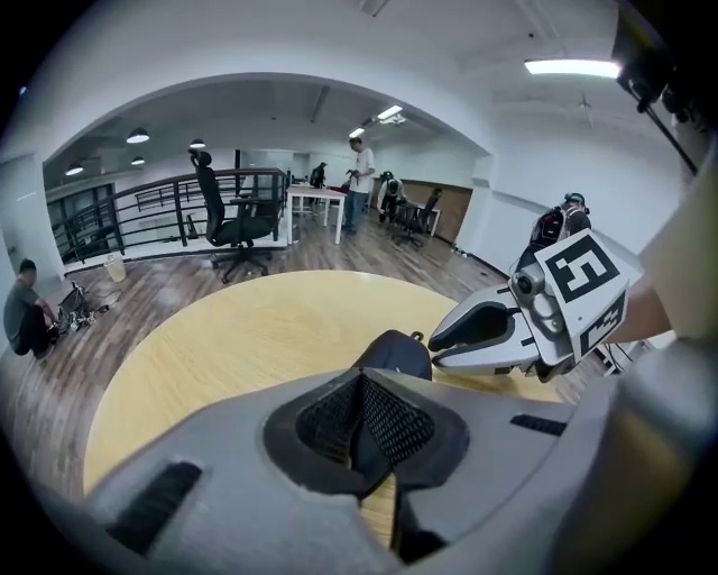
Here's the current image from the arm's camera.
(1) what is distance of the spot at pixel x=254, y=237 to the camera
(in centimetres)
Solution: 139.2 centimetres
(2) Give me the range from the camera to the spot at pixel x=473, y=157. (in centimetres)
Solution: 269.7 centimetres
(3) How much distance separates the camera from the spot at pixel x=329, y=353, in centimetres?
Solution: 18.7 centimetres
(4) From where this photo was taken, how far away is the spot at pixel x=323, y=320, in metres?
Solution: 0.226 metres
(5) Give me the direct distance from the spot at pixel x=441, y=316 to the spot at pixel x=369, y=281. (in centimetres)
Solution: 14.9 centimetres
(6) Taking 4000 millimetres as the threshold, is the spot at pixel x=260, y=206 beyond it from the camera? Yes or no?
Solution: No
